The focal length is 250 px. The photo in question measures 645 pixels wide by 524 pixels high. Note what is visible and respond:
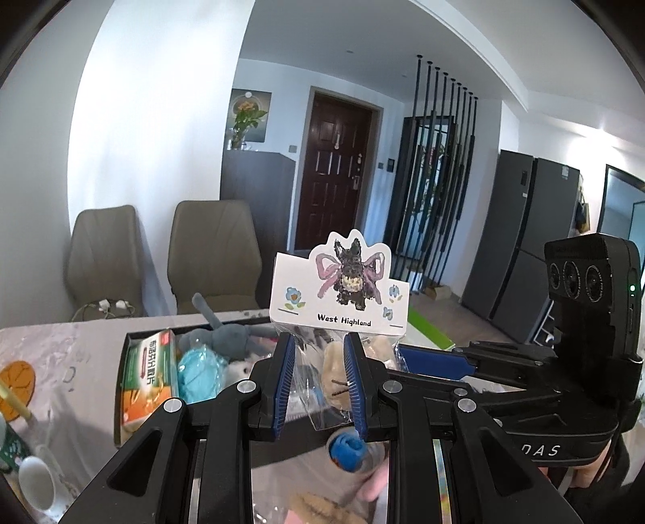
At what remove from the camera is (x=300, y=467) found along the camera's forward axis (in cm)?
26.9

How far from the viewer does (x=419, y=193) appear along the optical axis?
89.67 inches

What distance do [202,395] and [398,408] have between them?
24.9cm

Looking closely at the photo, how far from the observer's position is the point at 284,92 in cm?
214.7

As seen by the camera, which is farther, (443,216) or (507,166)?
(443,216)

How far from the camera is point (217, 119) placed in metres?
0.949

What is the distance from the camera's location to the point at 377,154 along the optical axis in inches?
116.31

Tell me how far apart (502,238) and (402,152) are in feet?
5.982

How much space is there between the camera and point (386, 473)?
0.226 meters

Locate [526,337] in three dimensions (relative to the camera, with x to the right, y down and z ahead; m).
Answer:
(1.919, 0.582, 1.675)

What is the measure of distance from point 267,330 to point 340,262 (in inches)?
9.87

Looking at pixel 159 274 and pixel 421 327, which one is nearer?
pixel 421 327

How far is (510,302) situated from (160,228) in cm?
276.9

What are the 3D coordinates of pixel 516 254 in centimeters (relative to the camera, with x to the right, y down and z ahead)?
(181.1, -19.4, 177.3)

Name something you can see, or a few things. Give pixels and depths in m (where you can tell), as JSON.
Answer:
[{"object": "dark box", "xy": [129, 343], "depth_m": 0.290}, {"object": "white mug", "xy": [36, 484]}, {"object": "green medicine carton", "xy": [149, 375], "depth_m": 0.237}, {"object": "blue-capped bottle", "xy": [347, 450], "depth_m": 0.266}]

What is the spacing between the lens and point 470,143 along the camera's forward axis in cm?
199.5

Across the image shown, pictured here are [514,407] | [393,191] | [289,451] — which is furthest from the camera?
[393,191]

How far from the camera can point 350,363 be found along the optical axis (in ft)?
0.317
